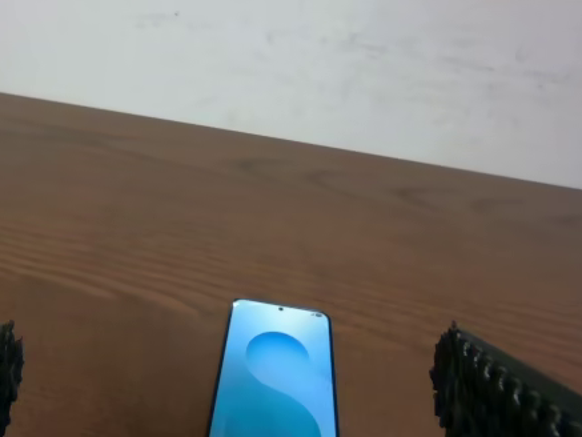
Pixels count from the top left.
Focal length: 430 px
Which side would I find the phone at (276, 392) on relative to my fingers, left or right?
right

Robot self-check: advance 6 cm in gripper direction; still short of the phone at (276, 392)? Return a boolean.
True

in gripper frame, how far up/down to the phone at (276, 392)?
Down 15.1 cm

